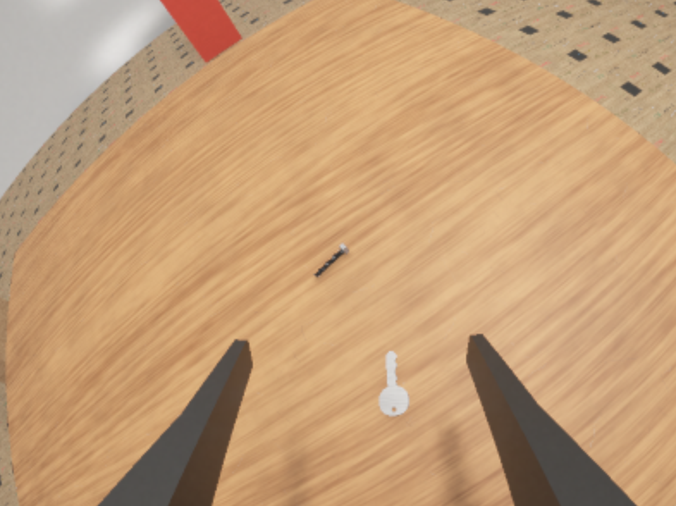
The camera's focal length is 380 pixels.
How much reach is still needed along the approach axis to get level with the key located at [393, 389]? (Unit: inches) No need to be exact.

3 in

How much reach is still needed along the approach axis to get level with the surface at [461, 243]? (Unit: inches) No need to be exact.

6 in

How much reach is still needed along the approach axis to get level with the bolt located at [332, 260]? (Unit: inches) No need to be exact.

7 in

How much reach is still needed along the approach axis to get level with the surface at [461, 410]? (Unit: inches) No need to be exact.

2 in

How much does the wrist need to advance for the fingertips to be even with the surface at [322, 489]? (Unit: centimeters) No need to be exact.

3 cm

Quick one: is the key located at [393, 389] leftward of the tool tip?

No

